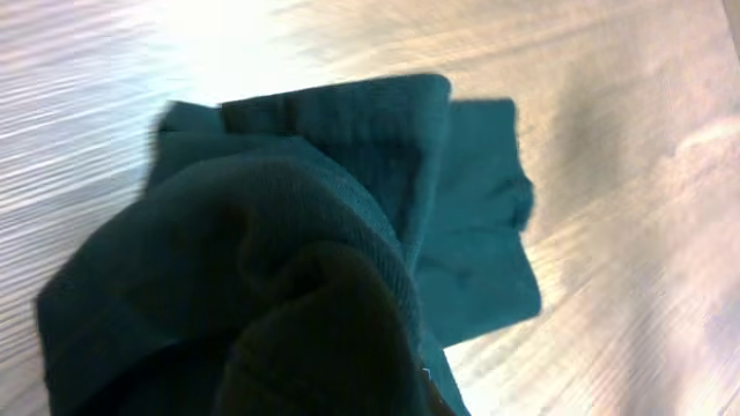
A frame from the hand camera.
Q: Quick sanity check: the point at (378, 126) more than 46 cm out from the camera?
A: nope
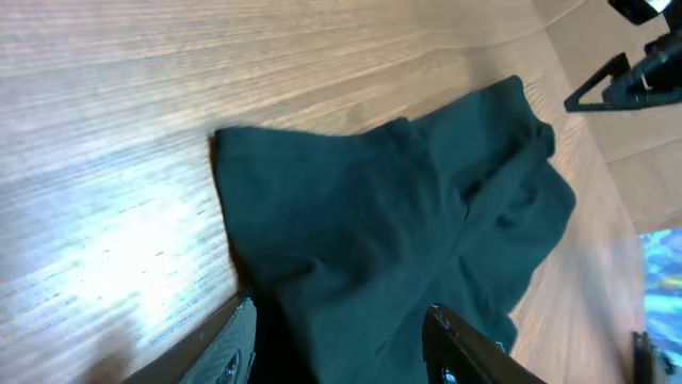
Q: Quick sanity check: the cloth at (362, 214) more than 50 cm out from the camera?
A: nope
